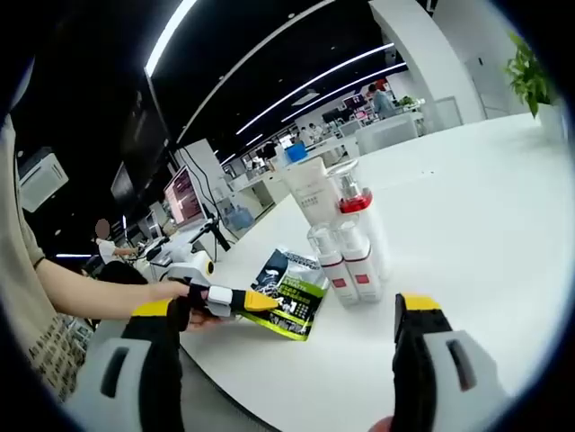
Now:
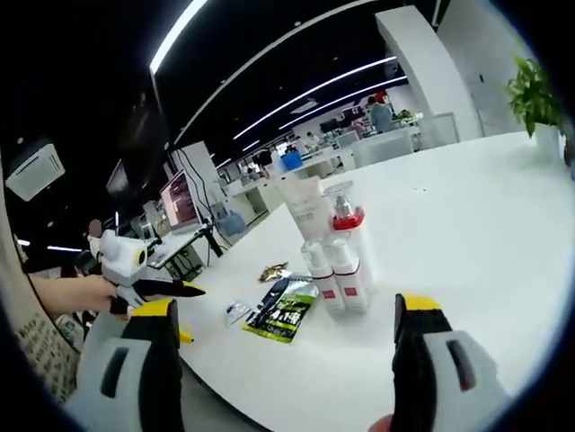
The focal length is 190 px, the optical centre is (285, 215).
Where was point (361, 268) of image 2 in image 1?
[372, 253]
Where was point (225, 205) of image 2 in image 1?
[232, 200]
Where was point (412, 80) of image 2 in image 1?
[412, 66]
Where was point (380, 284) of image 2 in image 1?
[393, 270]
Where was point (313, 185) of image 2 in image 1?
[316, 168]
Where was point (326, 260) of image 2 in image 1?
[334, 246]
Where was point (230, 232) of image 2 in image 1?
[238, 227]
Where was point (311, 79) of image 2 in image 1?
[310, 70]
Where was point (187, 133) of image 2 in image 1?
[189, 131]
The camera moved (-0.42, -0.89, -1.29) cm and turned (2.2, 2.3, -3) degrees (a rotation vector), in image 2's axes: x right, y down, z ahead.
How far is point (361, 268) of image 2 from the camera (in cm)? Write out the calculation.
Same point in image 1: (372, 253)
Lens distortion: too large to triangulate
Depth by eye ≈ 20.8 cm
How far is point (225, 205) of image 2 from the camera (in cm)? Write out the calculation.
Same point in image 1: (232, 200)
Lens distortion: small
Without the rotation = (232, 200) rotated by (-2.2, -2.3, 3) degrees = (225, 204)
Shift in y = 204 - 205 = -1 px, too small to triangulate
Depth by eye ≈ 380.6 cm
